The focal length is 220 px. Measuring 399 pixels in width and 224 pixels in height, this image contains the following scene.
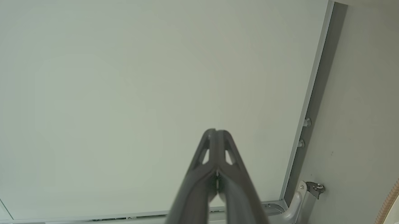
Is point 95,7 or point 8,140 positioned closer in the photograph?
point 95,7

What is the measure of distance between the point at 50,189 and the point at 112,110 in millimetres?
416

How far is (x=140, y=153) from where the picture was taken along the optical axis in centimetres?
76.5

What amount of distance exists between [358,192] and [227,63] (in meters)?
0.52

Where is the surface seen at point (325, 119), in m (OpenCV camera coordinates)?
(0.427, 0.025, 0.728)

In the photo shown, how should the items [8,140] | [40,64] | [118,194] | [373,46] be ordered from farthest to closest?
[118,194] > [8,140] > [40,64] > [373,46]

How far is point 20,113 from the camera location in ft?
2.20

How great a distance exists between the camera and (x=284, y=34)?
0.63 metres

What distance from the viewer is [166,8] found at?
1.920ft

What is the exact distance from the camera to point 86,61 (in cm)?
62.3

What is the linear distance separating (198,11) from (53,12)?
1.193 feet

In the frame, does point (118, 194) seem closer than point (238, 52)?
No

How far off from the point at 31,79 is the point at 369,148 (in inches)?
36.63

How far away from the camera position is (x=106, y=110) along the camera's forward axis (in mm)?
689

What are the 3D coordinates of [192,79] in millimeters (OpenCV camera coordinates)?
(-19, -98, 672)

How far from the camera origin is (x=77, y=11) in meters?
0.57

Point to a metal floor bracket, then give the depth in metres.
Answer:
(313,188), 0.732 metres

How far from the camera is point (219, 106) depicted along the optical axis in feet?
2.35
